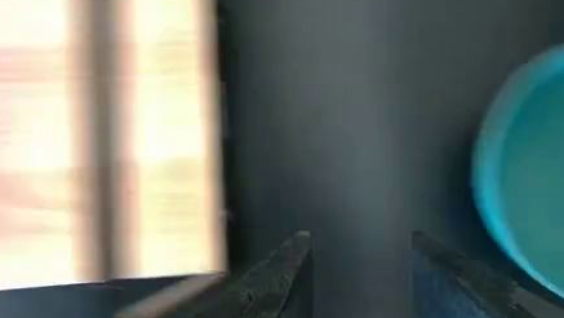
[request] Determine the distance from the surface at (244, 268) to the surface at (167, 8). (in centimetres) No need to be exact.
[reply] 18 centimetres
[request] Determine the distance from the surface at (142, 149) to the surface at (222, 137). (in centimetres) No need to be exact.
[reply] 6 centimetres
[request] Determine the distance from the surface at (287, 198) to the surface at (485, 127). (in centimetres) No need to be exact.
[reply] 15 centimetres
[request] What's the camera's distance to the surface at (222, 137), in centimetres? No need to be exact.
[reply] 31 centimetres
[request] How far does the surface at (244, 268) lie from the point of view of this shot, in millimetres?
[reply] 300 millimetres
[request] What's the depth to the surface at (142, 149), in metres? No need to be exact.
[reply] 0.27 metres
